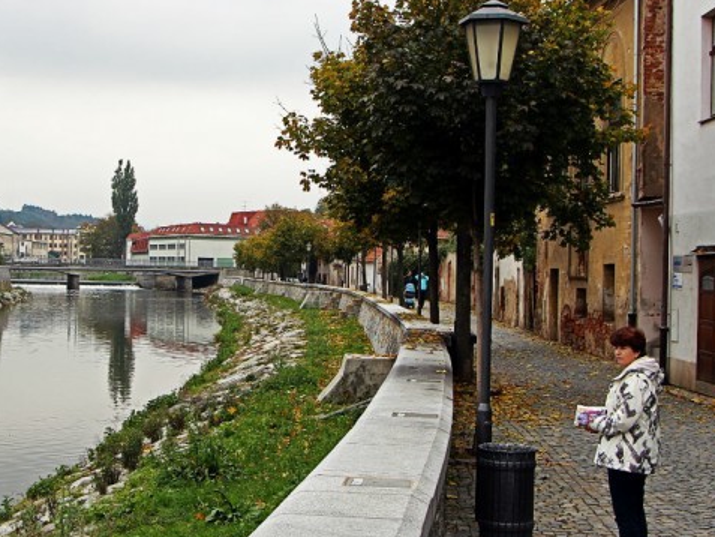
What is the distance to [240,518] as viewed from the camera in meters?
7.71

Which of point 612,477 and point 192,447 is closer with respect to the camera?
point 612,477

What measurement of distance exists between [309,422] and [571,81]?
5.78 metres

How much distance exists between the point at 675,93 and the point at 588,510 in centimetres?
1143

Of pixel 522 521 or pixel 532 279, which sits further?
pixel 532 279

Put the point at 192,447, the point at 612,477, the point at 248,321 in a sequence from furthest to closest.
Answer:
the point at 248,321
the point at 192,447
the point at 612,477

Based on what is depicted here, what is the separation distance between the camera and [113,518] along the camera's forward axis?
8934 millimetres

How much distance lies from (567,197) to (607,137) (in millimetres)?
3190

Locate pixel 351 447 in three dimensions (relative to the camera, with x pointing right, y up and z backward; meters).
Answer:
(-0.04, -1.29, -7.22)

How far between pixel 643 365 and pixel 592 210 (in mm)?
12769

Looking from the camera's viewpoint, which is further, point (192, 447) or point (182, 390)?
point (182, 390)

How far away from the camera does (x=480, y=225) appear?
14.5 metres

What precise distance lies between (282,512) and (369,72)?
8.82 m

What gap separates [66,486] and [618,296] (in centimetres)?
1329

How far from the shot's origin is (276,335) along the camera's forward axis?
33.8 m

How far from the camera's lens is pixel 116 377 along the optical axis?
97.7 ft

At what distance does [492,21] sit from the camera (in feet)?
29.1

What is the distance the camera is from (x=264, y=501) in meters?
8.16

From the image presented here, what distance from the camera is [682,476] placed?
31.5 feet

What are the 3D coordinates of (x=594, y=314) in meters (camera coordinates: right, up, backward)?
(5.54, -1.07, -23.87)

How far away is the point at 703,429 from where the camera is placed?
41.6 ft

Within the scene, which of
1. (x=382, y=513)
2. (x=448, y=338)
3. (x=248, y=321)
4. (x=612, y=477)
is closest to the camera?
(x=382, y=513)

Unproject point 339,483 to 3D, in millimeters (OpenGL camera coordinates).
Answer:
(-108, -1284, -5994)
